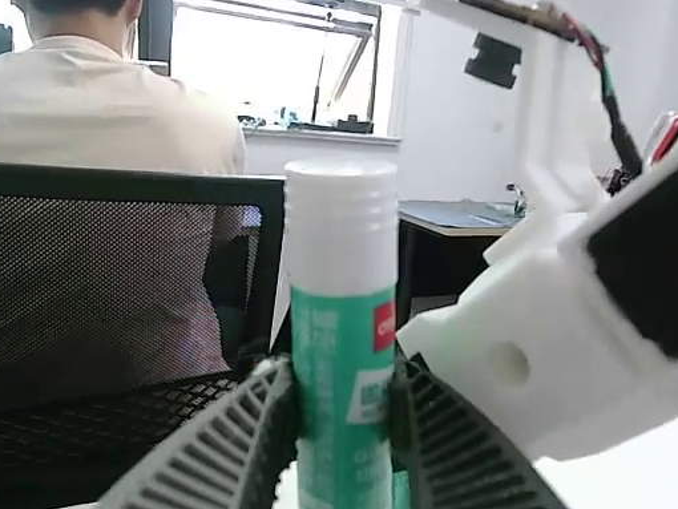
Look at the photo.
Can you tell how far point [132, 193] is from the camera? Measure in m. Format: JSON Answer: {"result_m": 0.593}
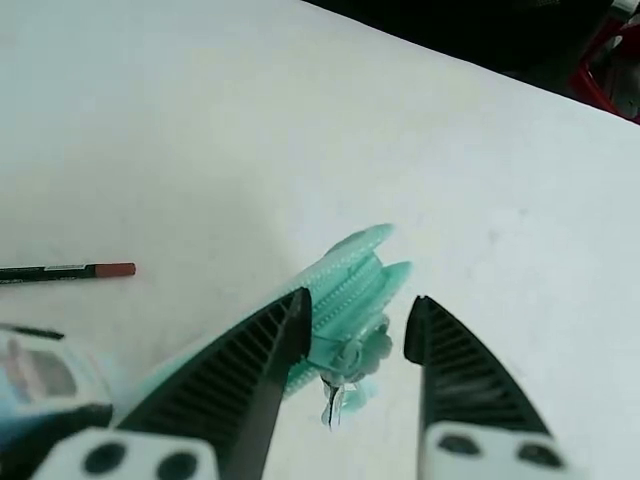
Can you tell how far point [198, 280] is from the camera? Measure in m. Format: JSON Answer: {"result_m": 0.302}
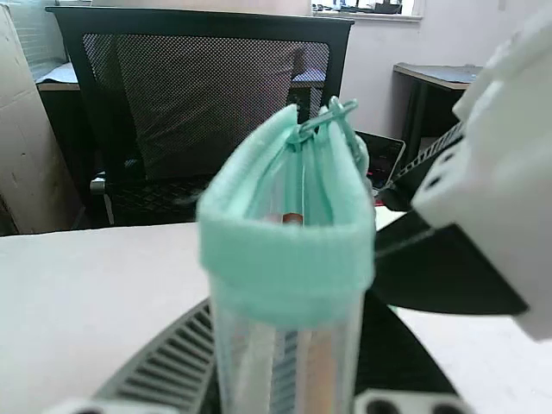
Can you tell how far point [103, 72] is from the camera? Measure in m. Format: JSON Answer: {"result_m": 0.602}
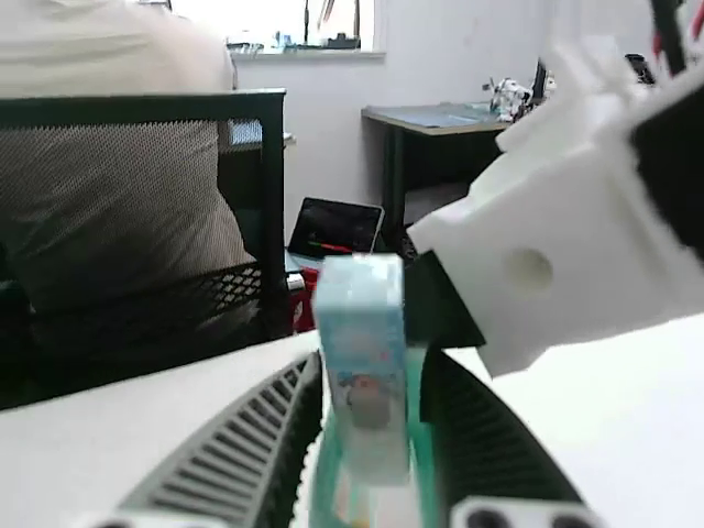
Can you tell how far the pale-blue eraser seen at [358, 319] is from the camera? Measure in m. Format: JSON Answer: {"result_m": 0.107}
